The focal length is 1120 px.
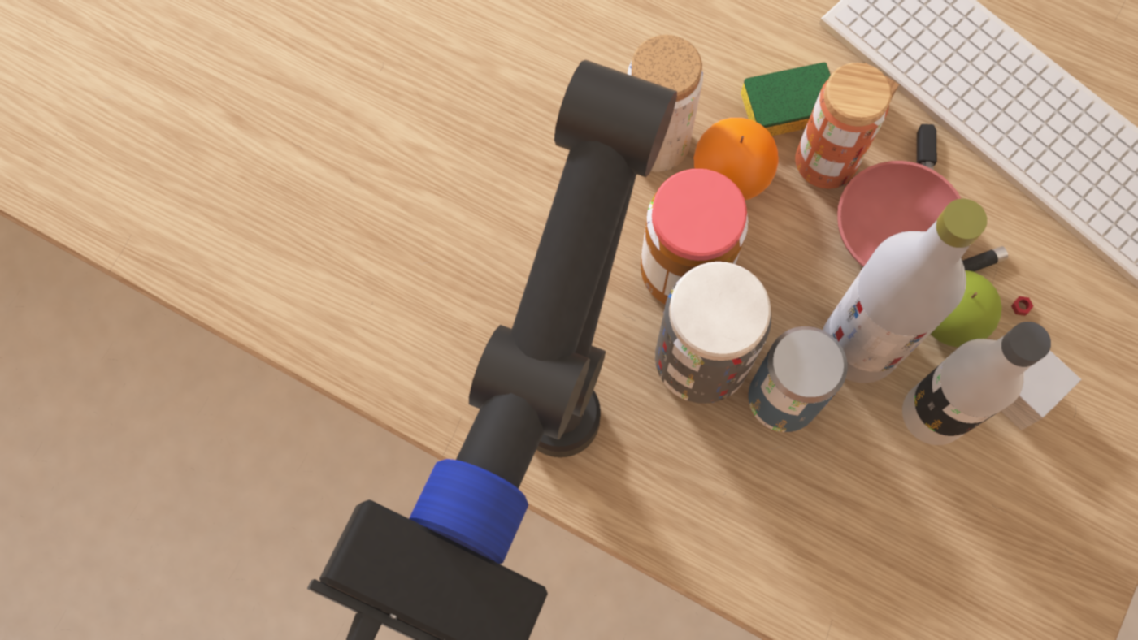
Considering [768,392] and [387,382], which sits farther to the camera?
[387,382]

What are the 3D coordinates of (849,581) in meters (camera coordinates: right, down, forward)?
(0.248, 0.231, 0.988)

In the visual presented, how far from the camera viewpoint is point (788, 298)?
107.0 centimetres

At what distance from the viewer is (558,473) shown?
1.021 metres

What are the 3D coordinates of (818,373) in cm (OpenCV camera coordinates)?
(20.5, 4.4, 92.1)

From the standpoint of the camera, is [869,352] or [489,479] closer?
[489,479]

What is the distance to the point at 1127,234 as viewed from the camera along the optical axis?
3.512ft

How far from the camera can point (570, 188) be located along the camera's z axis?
0.684 m

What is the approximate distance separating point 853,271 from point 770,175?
0.125m

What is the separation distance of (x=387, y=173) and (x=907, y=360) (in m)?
0.536

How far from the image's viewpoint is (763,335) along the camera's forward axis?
3.011 ft

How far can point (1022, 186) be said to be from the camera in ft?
3.585

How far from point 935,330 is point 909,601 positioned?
0.243 meters

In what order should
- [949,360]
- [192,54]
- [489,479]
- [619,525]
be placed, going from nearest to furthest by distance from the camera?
[489,479], [949,360], [619,525], [192,54]

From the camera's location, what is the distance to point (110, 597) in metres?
1.602

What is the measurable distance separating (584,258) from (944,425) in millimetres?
439

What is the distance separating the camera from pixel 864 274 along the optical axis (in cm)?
89.5
